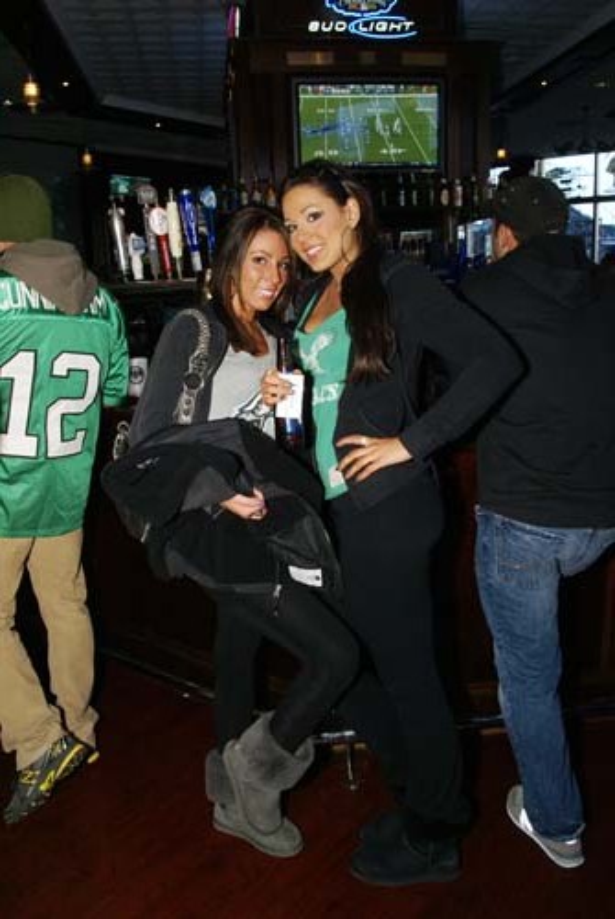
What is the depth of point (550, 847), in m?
1.849
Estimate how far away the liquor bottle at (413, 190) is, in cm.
504.5
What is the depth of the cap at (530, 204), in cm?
175.2
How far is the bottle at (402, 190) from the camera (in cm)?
504.3
